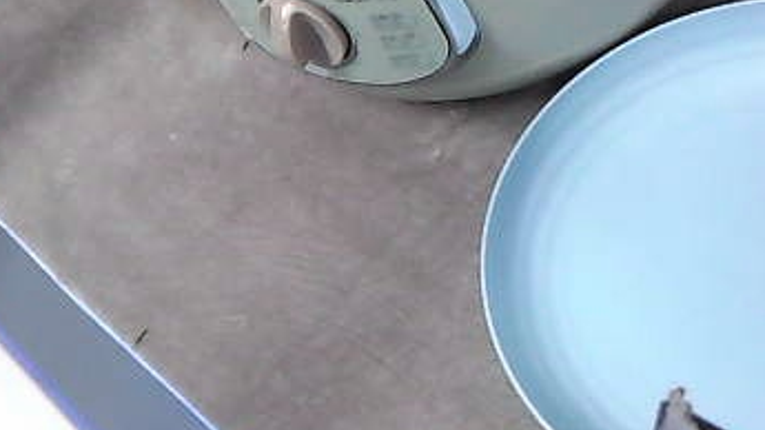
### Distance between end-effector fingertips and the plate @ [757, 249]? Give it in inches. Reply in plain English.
Estimated at 11.1 inches.

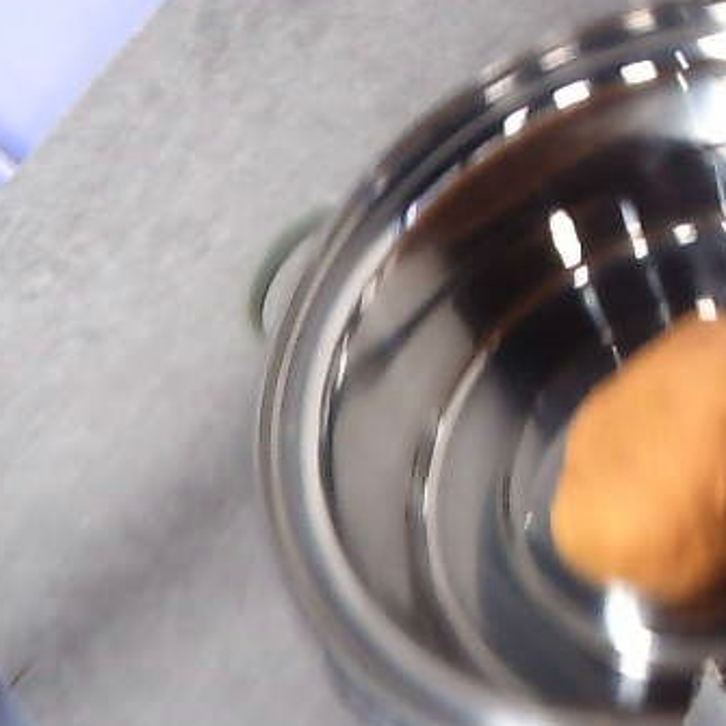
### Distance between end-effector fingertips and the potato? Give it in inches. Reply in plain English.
Estimated at 6.9 inches.

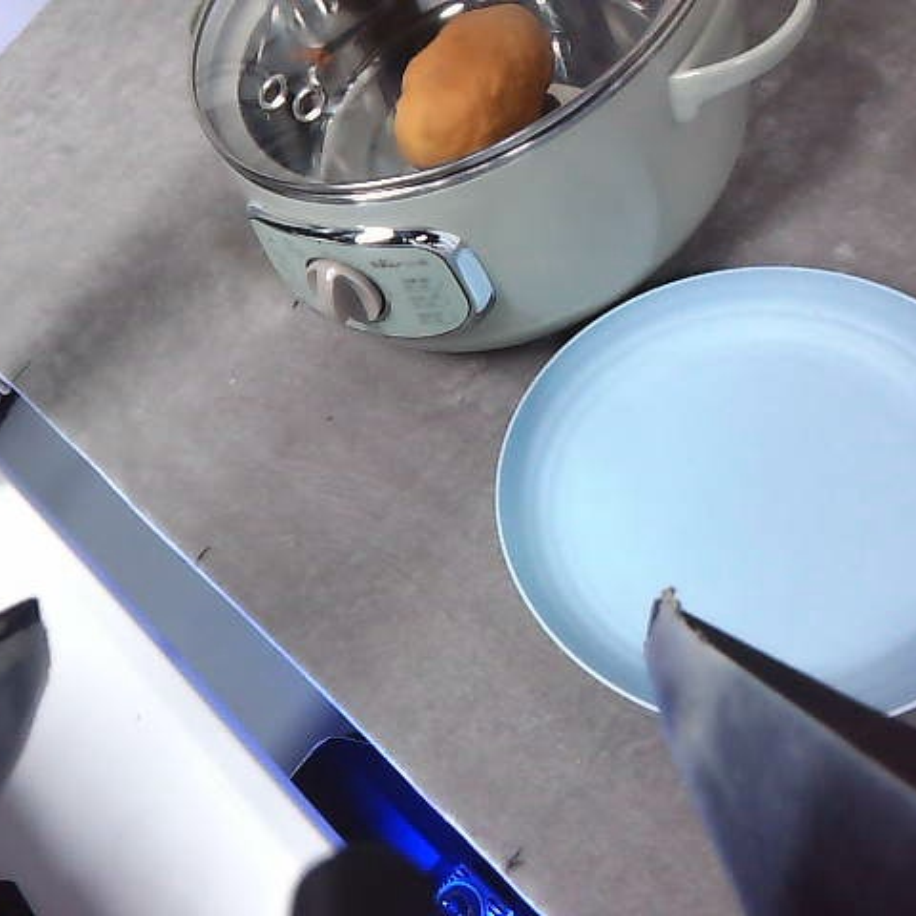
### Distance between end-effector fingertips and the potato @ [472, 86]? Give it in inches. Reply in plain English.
Estimated at 12.6 inches.

